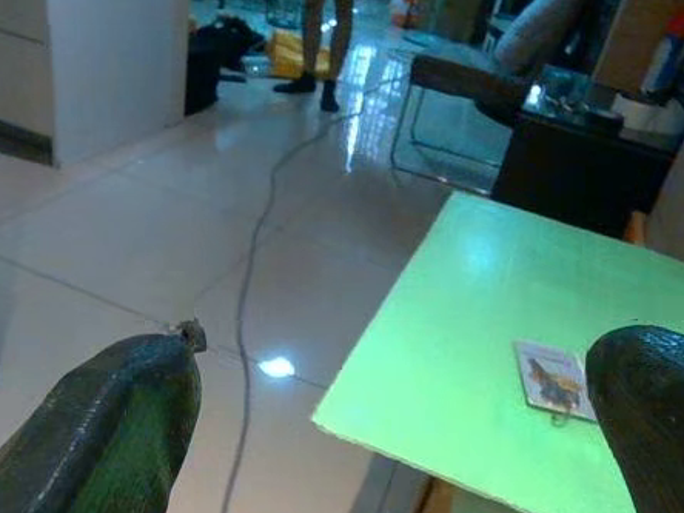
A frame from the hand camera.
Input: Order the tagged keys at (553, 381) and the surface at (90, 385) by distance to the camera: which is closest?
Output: surface at (90, 385)
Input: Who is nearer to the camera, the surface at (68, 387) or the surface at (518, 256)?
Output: surface at (68, 387)
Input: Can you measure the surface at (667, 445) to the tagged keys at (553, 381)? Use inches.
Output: 15
